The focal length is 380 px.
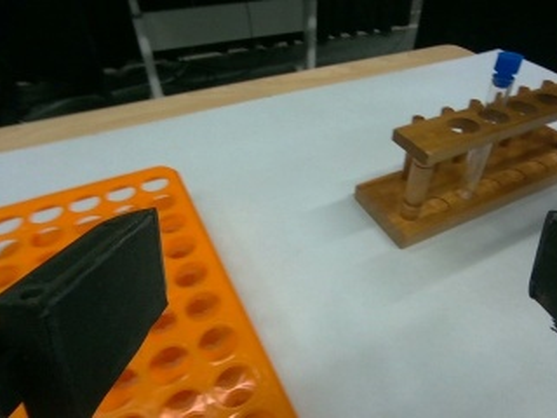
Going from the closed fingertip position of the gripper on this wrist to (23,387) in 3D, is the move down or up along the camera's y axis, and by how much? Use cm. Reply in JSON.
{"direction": "down", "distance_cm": 2.0}

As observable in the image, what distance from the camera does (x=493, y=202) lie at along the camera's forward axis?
0.298 metres

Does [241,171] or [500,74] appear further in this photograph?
[241,171]

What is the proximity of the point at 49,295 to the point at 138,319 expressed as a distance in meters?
0.024

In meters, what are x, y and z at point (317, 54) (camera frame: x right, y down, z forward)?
(0.236, -0.916, 2.236)

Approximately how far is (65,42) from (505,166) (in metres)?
1.691

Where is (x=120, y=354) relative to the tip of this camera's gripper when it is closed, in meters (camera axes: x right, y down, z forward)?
(-0.050, 0.020, -0.037)

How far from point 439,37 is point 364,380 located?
1488 millimetres

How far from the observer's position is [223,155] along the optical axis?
0.378 metres

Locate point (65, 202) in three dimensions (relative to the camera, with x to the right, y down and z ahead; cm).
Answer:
(-13.8, -0.4, 25.9)

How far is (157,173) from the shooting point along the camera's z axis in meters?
0.279

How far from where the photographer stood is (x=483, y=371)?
0.207 metres

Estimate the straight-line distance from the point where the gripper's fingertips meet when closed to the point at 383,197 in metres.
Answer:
0.201

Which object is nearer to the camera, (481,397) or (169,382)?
(169,382)

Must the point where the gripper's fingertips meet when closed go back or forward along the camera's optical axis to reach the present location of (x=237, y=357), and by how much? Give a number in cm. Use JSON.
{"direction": "forward", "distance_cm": 6.0}

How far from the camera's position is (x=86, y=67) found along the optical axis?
5.131ft

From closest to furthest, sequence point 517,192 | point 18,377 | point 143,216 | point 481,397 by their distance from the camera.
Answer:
point 18,377 < point 143,216 < point 481,397 < point 517,192

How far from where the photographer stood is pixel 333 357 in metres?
0.220

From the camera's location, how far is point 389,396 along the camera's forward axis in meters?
0.201

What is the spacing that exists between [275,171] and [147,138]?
147mm

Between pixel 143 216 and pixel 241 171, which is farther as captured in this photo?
pixel 241 171

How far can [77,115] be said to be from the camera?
0.485m

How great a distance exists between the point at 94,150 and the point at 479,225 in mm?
365

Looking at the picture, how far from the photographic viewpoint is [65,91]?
6.252ft

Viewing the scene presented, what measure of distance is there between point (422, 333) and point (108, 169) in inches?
12.03

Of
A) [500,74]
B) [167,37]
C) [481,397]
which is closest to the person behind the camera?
[481,397]

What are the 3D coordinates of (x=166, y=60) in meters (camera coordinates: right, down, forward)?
(-0.609, -0.815, 2.127)
